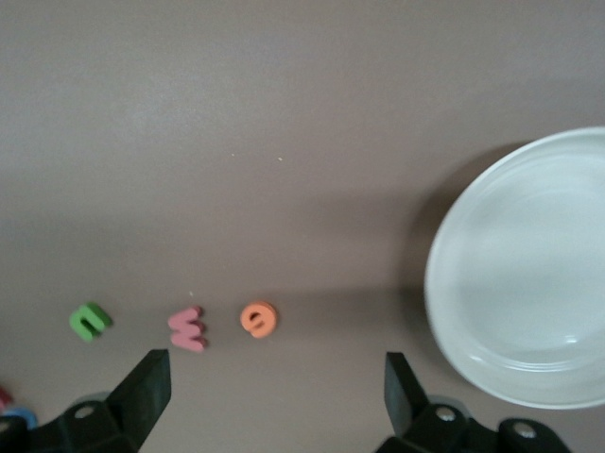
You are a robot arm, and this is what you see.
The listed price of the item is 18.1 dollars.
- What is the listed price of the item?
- The listed price of the item is 18.1 dollars.
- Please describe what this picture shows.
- The picture shows a two-fingered black gripper above a plain grayish surface on which several small colored letter-shaped pieces lie to the left and a round white dish sits at the right edge.
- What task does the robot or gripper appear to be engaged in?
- It appears to be picking up or arranging small colored letters on a flat surface.
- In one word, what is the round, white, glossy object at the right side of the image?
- Dish
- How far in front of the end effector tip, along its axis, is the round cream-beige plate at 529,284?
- 0.103 metres
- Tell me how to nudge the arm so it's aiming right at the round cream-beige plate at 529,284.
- Right: 0.177 metres, up: 0.006 metres
